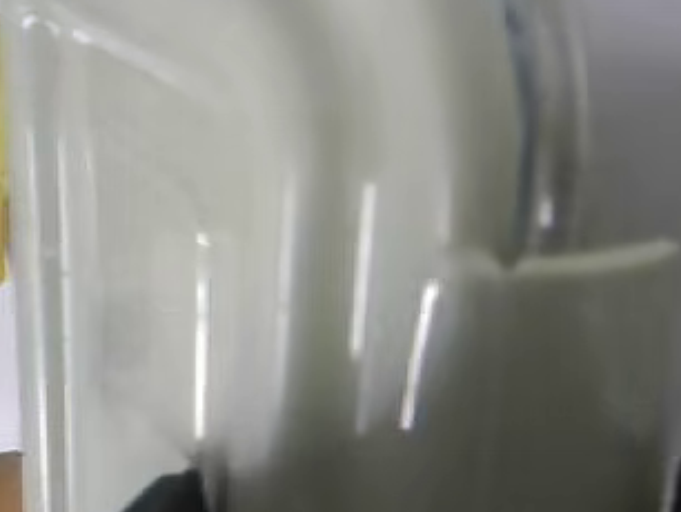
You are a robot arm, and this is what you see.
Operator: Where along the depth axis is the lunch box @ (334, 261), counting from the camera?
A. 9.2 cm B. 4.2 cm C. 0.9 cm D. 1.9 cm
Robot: A. 9.2 cm
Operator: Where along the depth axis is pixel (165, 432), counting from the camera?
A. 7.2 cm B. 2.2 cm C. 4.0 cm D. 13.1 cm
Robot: D. 13.1 cm
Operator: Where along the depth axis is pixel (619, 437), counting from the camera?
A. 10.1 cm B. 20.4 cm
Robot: A. 10.1 cm
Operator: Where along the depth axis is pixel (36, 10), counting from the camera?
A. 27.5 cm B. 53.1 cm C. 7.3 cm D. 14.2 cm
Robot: D. 14.2 cm
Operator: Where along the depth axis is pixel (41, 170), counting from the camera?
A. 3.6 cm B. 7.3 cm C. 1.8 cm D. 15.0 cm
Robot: D. 15.0 cm
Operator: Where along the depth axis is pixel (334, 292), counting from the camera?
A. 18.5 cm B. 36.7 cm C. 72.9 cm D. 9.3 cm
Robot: D. 9.3 cm
